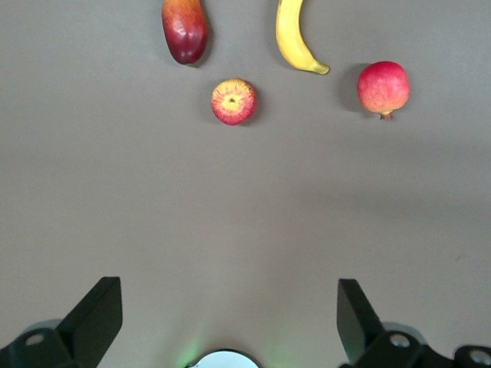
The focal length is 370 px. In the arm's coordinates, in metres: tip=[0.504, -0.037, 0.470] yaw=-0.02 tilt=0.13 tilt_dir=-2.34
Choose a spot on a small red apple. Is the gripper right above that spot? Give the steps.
Small red apple: pixel (233, 101)
Where the gripper would land: (270, 144)
Gap right in the picture ≈ -0.052 m
Gap up in the picture ≈ 0.076 m
Picture right, in the arm's axes = (cos(yaw), sin(yaw)) = (cos(-0.02), sin(-0.02)) = (1.000, -0.020)
Picture up, in the arm's axes = (-sin(yaw), cos(yaw)) = (0.020, 1.000)
Move = gap right × picture right + gap up × picture up = -0.052 × (1.000, -0.020) + 0.076 × (0.020, 1.000) = (-0.050, 0.077) m
Target = tip + move = (0.504, -0.037) + (-0.050, 0.077) = (0.454, 0.040) m
Distance to move = √((-0.050)² + 0.077²) = 0.092 m
Lined up (within 0.02 m)? 0.092 ≥ 0.02, so no
